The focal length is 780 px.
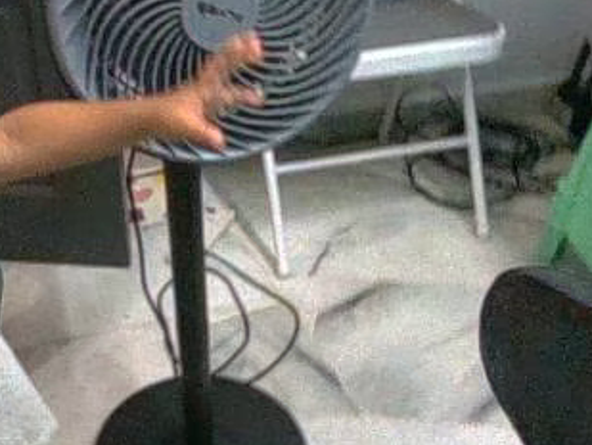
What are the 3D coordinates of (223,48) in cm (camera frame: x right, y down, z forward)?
(-5.1, -12.1, 55.0)

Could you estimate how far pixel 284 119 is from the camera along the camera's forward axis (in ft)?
2.11

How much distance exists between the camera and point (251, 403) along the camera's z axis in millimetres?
1118

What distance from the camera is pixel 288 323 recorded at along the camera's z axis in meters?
1.29

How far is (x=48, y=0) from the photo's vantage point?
1.817 ft

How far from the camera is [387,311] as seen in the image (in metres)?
1.33

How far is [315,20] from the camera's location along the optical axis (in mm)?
621

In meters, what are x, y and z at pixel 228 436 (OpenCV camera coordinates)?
(-0.092, 0.296, 1.066)

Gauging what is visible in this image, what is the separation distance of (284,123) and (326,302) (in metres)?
0.73

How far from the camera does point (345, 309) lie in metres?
1.32

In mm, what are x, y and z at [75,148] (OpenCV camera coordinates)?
(-168, -56, 583)

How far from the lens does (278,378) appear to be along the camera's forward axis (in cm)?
118.9

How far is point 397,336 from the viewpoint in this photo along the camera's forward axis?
4.216 feet

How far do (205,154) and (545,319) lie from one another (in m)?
0.55

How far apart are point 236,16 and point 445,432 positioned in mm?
756
